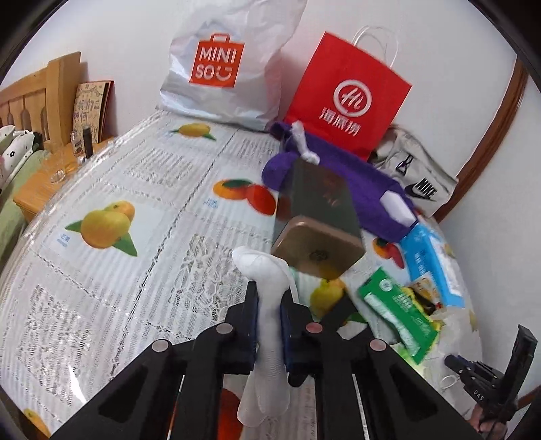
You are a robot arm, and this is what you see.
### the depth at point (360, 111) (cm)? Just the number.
36.3

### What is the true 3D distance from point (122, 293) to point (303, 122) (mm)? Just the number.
450

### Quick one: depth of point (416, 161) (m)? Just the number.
0.421

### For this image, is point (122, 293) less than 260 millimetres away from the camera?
yep

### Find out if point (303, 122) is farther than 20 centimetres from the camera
yep

